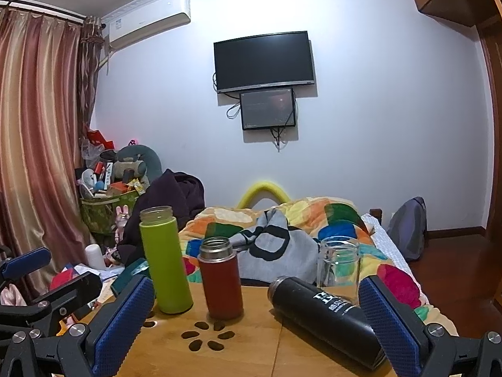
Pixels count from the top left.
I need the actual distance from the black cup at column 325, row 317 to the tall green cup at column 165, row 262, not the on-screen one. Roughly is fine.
251mm
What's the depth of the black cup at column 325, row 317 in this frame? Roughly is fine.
276mm
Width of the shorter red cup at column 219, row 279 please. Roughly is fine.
58mm
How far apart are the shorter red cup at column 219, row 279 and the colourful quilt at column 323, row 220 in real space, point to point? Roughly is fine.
714mm
